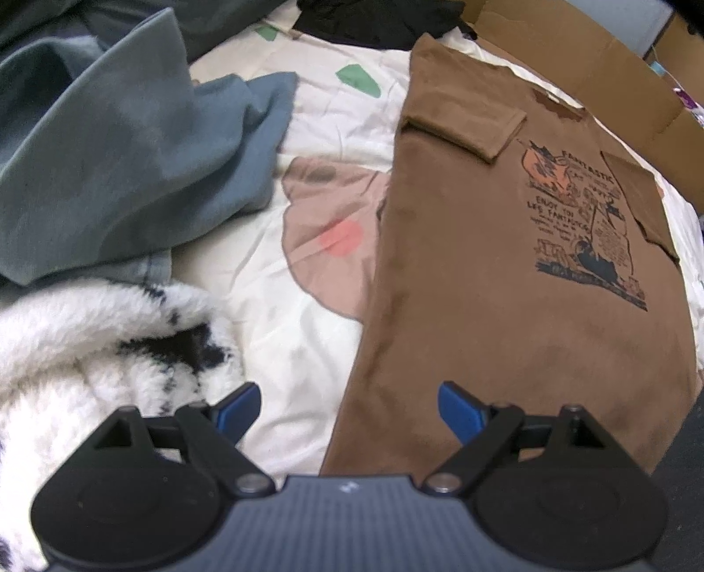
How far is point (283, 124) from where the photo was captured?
0.290 meters

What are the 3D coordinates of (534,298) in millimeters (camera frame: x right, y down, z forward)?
(172, -9, 265)

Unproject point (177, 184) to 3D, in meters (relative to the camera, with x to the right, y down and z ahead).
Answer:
(-0.113, -0.084, 0.189)

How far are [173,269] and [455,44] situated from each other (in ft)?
1.816

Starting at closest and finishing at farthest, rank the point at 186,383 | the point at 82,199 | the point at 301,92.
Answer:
the point at 82,199, the point at 186,383, the point at 301,92

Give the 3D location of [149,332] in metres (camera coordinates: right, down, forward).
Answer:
(-0.114, 0.014, 0.167)

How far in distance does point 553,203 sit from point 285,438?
36.6 cm

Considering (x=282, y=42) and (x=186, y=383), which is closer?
(x=186, y=383)

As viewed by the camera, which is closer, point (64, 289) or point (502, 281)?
point (64, 289)

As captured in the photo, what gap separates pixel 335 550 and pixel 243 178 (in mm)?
271

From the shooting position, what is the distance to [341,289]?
9.74 inches

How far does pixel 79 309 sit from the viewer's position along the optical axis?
0.407 ft

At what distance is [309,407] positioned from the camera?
0.712 ft

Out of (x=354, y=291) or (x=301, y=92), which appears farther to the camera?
(x=301, y=92)

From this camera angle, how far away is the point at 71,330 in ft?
0.383

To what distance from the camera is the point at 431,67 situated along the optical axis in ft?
1.152

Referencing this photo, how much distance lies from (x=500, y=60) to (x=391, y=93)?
32.3 cm

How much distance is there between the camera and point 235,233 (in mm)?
252

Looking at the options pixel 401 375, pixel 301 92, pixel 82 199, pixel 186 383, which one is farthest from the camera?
pixel 301 92

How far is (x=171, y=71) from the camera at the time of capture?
0.550 ft

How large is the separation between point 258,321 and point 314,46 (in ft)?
1.294

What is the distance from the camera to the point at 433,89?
336 mm

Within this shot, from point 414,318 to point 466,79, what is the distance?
0.377 m
